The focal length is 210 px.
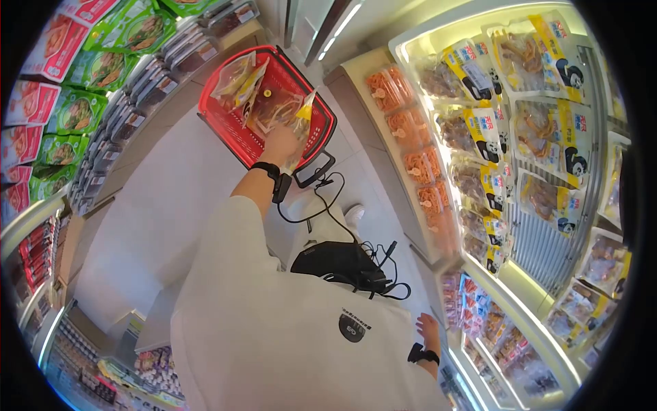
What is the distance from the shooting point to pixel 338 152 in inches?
47.56

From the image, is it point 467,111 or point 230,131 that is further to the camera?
point 230,131

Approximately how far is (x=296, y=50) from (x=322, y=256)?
1098 millimetres

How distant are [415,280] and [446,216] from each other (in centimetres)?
107.7

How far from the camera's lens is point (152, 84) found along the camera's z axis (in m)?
0.491

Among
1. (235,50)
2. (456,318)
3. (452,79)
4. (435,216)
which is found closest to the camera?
(452,79)

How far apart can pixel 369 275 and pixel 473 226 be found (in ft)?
2.386

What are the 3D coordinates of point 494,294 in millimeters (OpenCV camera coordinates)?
(1032, 542, 805)

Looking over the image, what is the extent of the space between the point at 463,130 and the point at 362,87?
1.328 ft

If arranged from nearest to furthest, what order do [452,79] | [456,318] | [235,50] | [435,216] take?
1. [452,79]
2. [235,50]
3. [435,216]
4. [456,318]

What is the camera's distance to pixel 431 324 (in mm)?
516

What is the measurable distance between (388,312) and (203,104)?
832mm

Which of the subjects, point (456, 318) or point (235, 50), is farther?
point (456, 318)

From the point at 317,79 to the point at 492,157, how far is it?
97.5 cm

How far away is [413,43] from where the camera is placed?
1.859ft

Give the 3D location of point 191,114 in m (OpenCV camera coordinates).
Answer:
(-0.799, -0.557, 1.095)

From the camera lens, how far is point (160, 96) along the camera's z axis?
550 millimetres

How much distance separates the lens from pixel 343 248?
17.48 inches

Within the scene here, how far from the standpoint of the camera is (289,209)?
2.734 feet

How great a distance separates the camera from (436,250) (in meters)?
1.102

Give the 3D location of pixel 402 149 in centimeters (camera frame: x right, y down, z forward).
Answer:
(35.9, -21.4, 80.8)

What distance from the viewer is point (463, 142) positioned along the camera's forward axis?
1.918ft
